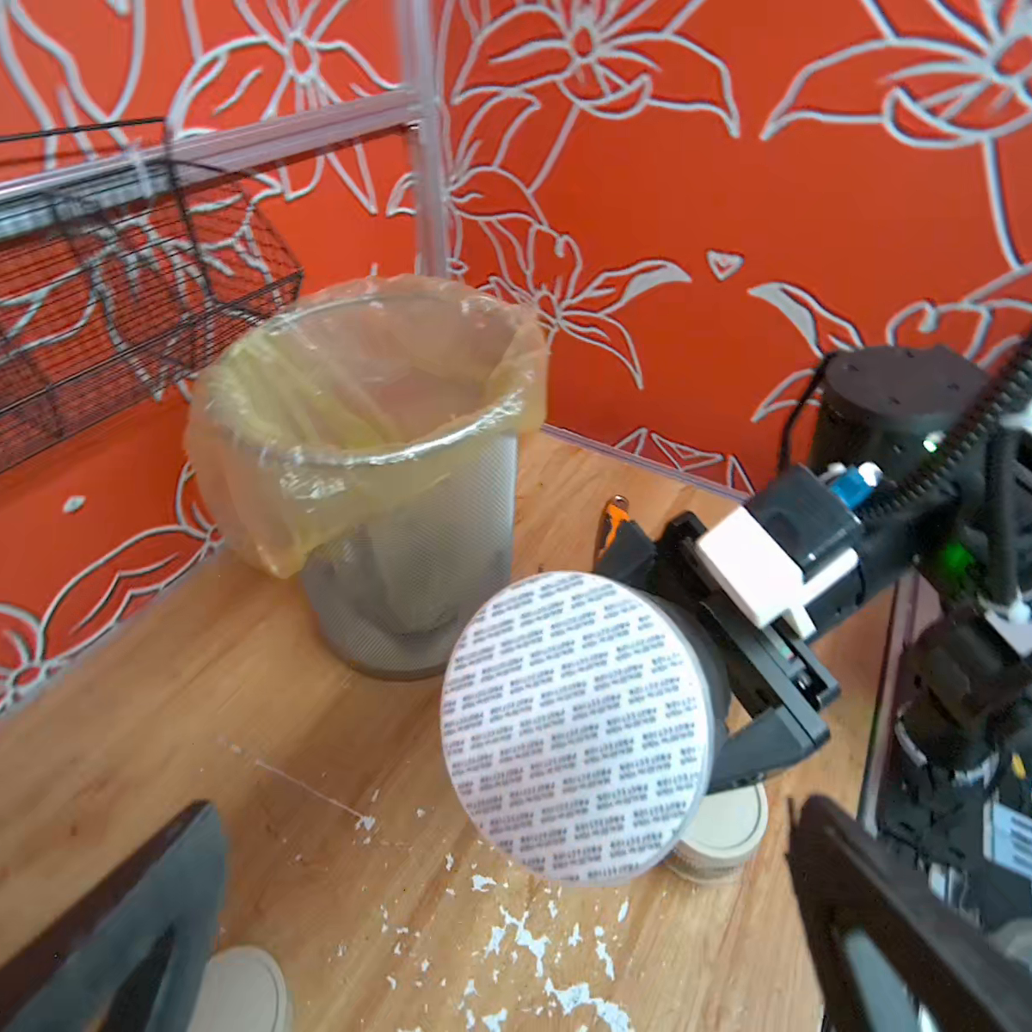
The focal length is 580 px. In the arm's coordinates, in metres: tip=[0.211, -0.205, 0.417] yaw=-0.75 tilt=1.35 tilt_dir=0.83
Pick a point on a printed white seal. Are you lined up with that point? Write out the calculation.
Printed white seal: pixel (580, 724)
Where the gripper would land, going straight down: below the picture
Offset right in the picture ~ 0.022 m
Offset up in the picture ~ 0.054 m
Picture right, in the arm's axes = (cos(yaw), sin(yaw)) = (cos(-0.75), sin(-0.75)) = (0.732, -0.682)
Picture up, in the arm's axes = (-sin(yaw), cos(yaw)) = (0.682, 0.732)
Move = offset right * picture right + offset up * picture up = 0.022 * (0.732, -0.682) + 0.054 * (0.682, 0.732) = (0.053, 0.025) m
New position = tip + move = (0.211, -0.205) + (0.053, 0.025) = (0.264, -0.180) m
Distance to move = sqrt(0.053**2 + 0.025**2) = 0.059 m
Lined up (within 0.02 m)? 0.059 >= 0.02, so no
